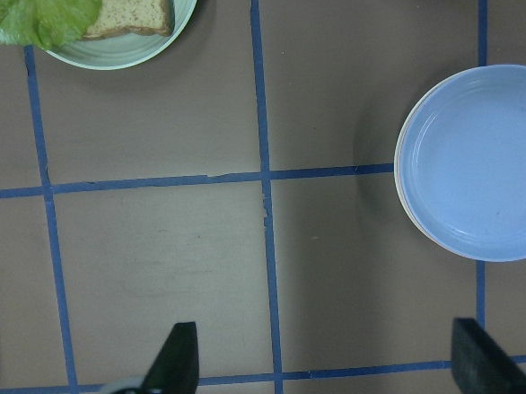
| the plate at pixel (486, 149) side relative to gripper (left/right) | right |
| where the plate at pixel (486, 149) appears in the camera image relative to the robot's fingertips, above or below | above |
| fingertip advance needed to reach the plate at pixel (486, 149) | 309 millimetres |
